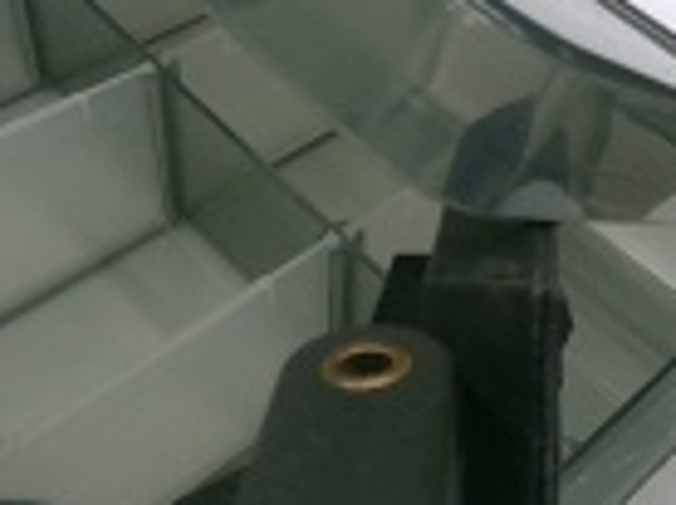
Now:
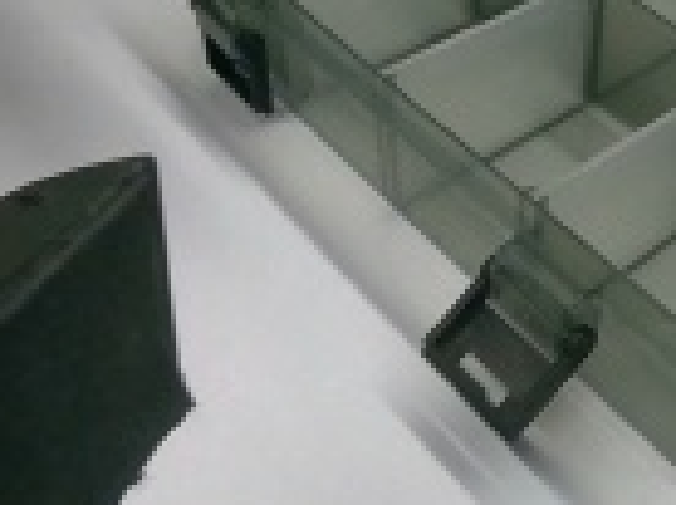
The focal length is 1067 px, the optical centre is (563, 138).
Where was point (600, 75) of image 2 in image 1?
[185, 179]
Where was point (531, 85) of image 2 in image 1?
[67, 215]
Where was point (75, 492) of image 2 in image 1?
on the gripper
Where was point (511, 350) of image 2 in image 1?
out of view
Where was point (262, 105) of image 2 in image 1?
out of view
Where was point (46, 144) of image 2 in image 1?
out of view
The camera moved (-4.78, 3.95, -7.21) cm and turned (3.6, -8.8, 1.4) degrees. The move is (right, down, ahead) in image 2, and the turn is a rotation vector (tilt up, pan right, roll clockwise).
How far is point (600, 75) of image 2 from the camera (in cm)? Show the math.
Same point in image 1: (185, 179)
Lens distortion: small
Without the rotation = (185, 179) rotated by (-3.6, 8.8, -1.4) degrees = (362, 250)
Disparity in x = 362 - 600 = -238 px
Pixels from centre = 362 - 563 = -201 px
Depth = (focal length × move right - pixels from centre × move ahead) / disparity = (1067 × (-4.78) - (-201) × (-7.21)) / (-238) = (-5100.26 - 1449.21) / (-238) = -6549.47 / (-238) = 27.5 cm
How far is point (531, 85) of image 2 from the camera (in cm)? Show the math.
Same point in image 1: (67, 215)
Lens distortion: small
Without the rotation = (67, 215) rotated by (-3.6, 8.8, -1.4) degrees = (255, 286)
Disparity in x = 255 - 531 = -276 px
Pixels from centre = 255 - 563 = -308 px
Depth = (focal length × move right - pixels from centre × move ahead) / disparity = (1067 × (-4.78) - (-308) × (-7.21)) / (-276) = (-5100.26 - 2220.68) / (-276) = -7320.94 / (-276) = 26.5 cm
